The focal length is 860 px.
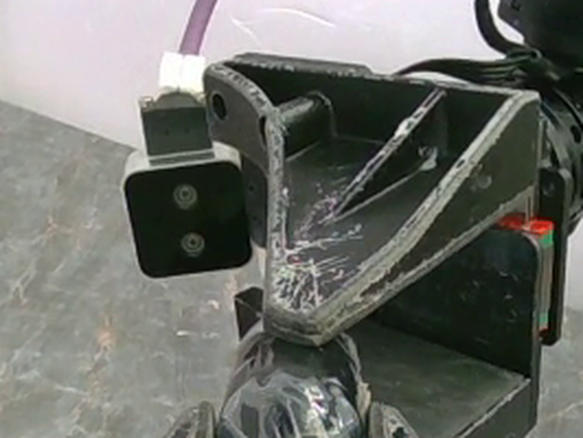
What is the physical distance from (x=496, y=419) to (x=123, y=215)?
1.979 feet

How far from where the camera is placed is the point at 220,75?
9.80 inches

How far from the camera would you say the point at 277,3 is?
81.3cm

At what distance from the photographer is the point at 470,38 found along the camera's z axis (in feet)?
2.489

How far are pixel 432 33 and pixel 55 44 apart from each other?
39.9cm

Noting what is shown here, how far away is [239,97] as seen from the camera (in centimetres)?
23.8

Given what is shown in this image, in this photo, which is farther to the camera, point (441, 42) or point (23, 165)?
point (23, 165)

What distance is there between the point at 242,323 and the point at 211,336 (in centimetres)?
38.7

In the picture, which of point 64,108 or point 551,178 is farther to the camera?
point 64,108

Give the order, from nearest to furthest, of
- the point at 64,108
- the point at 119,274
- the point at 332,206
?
the point at 332,206 → the point at 119,274 → the point at 64,108

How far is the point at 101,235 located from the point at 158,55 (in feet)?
0.740

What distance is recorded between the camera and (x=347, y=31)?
798mm

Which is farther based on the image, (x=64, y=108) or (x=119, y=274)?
(x=64, y=108)

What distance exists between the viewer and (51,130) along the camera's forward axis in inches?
34.98

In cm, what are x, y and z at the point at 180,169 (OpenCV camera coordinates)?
(-3.6, -1.5, 28.6)

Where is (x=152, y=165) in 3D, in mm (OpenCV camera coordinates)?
(-46, -17, 288)

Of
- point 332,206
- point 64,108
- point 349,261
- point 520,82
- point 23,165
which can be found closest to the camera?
point 349,261

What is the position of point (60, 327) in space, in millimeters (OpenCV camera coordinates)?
(-171, 81, 632)

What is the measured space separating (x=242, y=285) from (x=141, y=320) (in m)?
0.099

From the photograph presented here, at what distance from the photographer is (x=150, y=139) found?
0.966 ft

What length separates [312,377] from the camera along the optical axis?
0.133m

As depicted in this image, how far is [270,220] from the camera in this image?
0.186 meters
